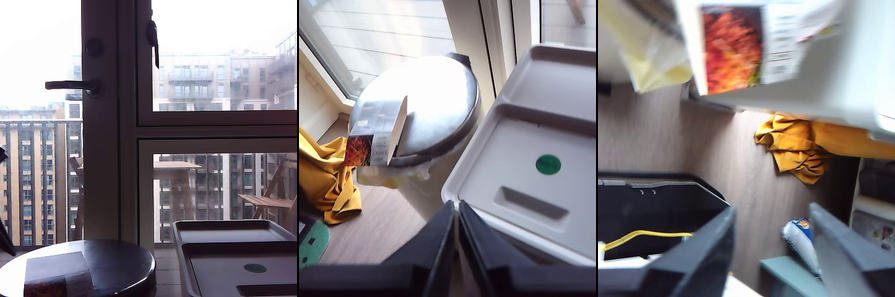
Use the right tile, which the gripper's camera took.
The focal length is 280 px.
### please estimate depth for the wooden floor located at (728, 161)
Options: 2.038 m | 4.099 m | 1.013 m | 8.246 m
1.013 m

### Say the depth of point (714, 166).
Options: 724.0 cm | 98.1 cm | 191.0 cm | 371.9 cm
98.1 cm

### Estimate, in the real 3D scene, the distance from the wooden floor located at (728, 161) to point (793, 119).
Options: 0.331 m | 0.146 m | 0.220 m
0.331 m

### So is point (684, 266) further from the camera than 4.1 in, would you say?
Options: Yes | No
No

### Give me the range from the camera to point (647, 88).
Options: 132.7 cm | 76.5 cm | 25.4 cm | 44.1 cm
25.4 cm

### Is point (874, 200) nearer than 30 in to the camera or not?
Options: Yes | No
No

